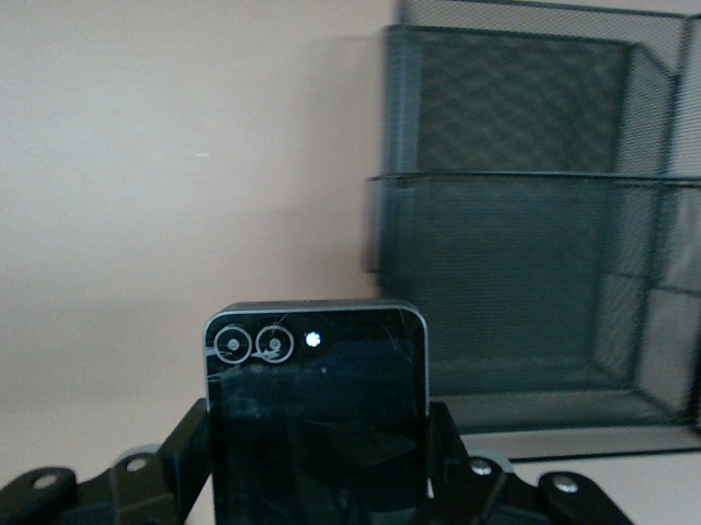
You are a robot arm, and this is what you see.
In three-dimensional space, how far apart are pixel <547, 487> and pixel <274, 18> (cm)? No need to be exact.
40 cm
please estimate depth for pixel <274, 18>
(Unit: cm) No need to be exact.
37 cm
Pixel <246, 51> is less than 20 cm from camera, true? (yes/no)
No
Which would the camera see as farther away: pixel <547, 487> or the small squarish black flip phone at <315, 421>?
The small squarish black flip phone at <315, 421>
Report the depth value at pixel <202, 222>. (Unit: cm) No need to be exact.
39 cm
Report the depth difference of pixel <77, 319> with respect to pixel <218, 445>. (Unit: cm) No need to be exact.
26 cm
